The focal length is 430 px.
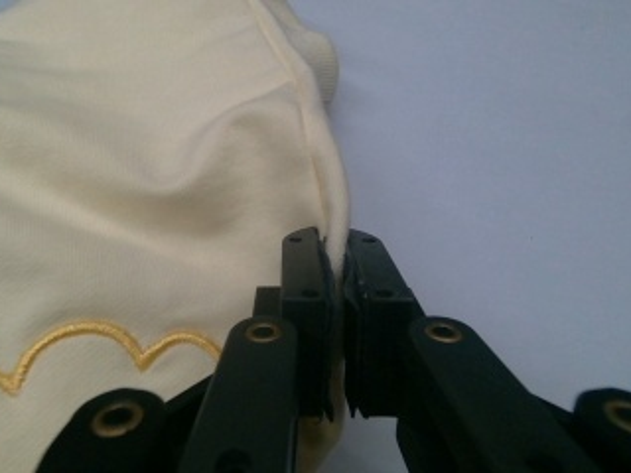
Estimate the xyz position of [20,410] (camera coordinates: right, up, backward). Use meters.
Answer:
(-0.066, -0.039, -0.092)

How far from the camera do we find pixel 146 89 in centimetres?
16.4

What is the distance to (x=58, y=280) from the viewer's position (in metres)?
0.113

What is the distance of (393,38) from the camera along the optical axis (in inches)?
9.80

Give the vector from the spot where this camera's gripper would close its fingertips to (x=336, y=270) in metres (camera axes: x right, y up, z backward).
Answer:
(0.002, -0.001, 0.017)

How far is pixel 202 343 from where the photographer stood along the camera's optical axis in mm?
104

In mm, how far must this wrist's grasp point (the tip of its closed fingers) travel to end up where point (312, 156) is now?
30

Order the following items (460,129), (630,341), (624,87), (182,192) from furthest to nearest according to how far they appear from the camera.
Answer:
(624,87) > (460,129) > (630,341) > (182,192)

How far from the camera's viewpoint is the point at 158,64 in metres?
0.169

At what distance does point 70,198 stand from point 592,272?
0.184 meters

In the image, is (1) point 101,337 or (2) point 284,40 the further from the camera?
(2) point 284,40

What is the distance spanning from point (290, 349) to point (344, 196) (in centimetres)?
5.2

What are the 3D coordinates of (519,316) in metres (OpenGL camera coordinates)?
(0.070, -0.027, -0.150)

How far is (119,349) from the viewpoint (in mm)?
102

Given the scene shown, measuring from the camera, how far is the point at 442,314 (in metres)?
0.149

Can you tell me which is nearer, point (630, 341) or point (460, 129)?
point (630, 341)

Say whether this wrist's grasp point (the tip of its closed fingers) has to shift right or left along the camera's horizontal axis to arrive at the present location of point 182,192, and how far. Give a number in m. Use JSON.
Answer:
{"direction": "left", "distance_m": 0.042}

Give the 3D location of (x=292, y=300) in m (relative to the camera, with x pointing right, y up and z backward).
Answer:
(-0.004, -0.011, -0.075)

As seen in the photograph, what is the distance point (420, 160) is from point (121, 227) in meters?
0.127

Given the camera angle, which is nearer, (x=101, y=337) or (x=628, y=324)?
(x=101, y=337)

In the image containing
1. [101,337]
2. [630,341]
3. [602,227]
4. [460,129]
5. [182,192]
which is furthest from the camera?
[460,129]

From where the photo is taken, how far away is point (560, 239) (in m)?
0.171

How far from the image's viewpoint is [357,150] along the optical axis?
0.193 m

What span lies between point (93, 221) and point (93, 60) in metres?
0.087

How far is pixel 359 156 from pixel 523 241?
0.074m

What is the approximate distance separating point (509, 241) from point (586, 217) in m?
0.037

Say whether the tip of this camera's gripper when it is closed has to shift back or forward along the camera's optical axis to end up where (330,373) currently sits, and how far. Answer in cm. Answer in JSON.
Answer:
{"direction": "back", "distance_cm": 3.5}
